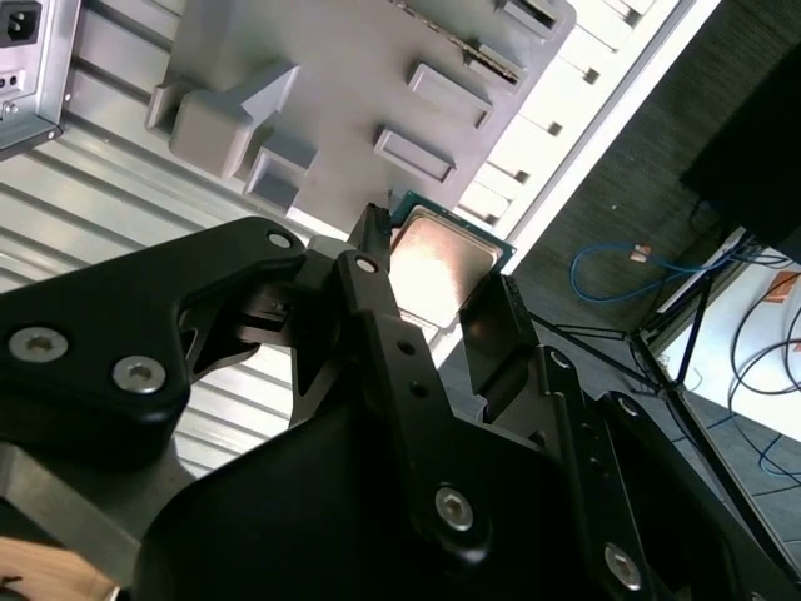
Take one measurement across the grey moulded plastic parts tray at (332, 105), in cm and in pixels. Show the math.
Physical size ≈ 23.7 cm
Edges: (148, 115), (515, 115)
Apparent size = 515 − 148 = 367 px
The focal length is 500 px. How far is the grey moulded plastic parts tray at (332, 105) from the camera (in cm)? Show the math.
Depth = focal length × physical size ÷ apparent size = 500 × 23.7 ÷ 367 = 32.3 cm
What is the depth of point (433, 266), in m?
0.15
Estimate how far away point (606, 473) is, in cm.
8.3
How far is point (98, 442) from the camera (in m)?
0.06
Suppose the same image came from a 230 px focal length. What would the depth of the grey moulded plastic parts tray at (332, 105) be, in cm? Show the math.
Depth = focal length × physical size ÷ apparent size = 230 × 23.7 ÷ 367 = 14.9 cm
